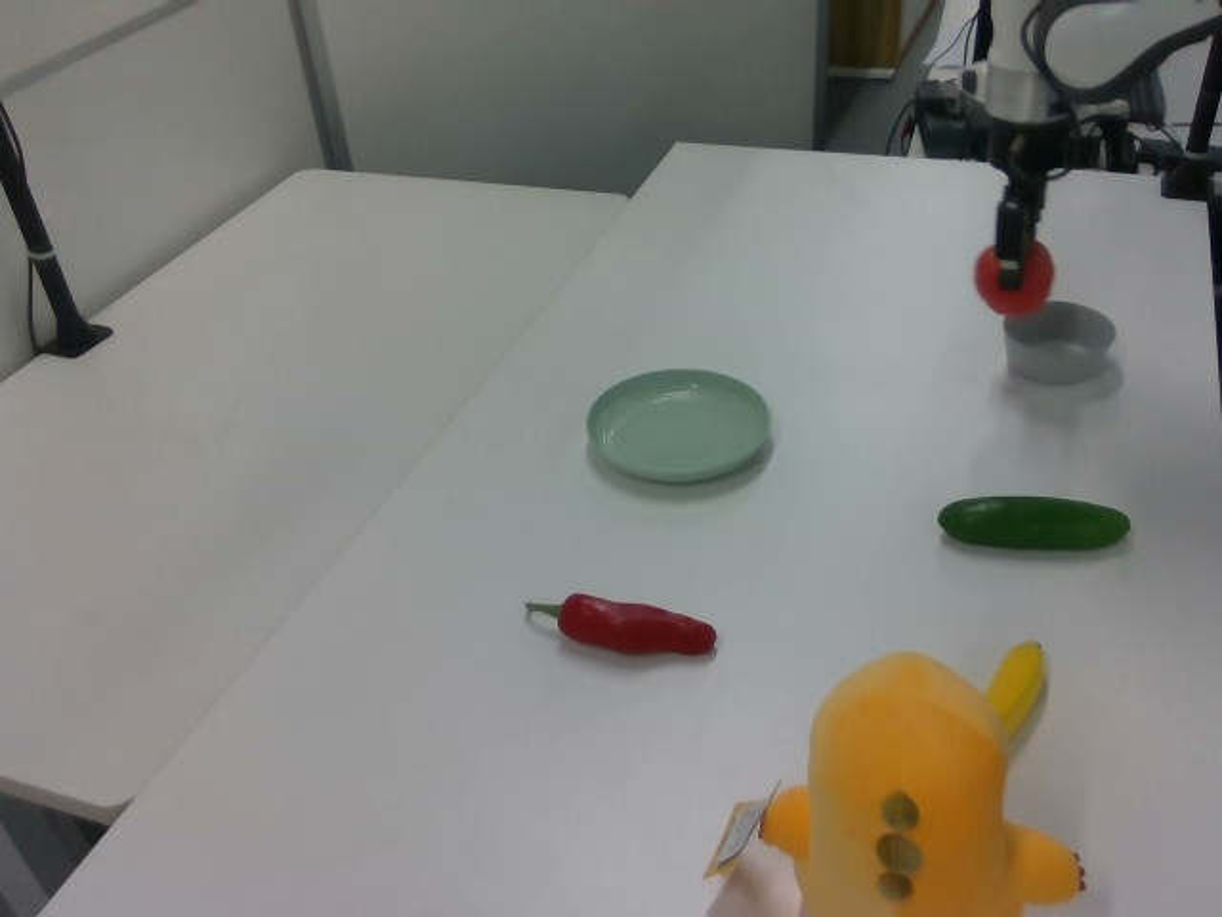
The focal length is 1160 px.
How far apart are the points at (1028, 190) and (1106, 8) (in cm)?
23.7
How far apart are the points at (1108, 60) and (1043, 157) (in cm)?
18.7
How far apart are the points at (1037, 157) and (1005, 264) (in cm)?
11.3
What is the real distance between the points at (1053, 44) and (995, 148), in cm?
18.7
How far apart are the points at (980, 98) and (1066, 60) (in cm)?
18.6
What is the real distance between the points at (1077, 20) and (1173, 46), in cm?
7.6
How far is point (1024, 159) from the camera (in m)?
1.127
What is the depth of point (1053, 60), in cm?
96.6
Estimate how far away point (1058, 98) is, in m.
1.085
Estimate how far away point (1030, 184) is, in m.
1.144
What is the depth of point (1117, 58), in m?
0.936
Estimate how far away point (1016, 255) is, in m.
1.157
